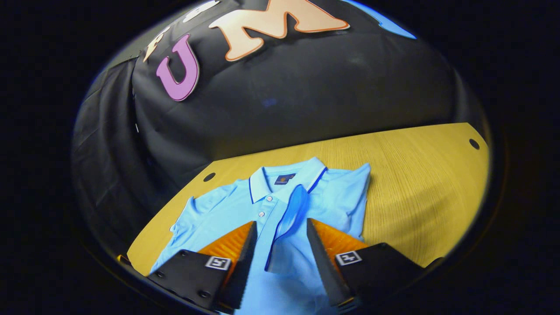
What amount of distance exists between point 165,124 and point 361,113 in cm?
78.7

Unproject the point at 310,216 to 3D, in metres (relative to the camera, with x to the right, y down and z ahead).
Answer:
(0.045, 0.092, 0.189)

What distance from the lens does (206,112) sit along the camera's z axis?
0.415 meters

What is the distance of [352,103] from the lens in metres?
0.299

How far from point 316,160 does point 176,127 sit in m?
0.600

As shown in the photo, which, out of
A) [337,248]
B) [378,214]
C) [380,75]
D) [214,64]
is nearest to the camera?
[337,248]

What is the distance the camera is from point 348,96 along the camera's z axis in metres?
0.290

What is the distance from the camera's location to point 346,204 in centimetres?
16.6

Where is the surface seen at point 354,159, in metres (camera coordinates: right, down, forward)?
(0.156, -0.004, 0.267)

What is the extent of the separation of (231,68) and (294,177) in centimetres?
38.1

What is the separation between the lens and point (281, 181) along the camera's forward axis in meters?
0.303

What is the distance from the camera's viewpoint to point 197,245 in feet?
0.596

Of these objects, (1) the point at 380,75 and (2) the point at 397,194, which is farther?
(1) the point at 380,75

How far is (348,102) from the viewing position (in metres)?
0.300

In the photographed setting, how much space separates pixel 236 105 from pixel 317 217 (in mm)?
394

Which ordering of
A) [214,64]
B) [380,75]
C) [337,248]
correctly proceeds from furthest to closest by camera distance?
[214,64], [380,75], [337,248]

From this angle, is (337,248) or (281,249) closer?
(337,248)

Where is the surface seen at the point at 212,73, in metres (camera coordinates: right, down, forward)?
(-0.209, -0.308, 0.315)

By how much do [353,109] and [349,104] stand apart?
0.69 inches

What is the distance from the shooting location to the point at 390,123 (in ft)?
0.957

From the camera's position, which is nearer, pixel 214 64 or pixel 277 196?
pixel 277 196

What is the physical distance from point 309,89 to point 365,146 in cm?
21.2

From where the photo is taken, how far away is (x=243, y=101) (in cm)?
37.0
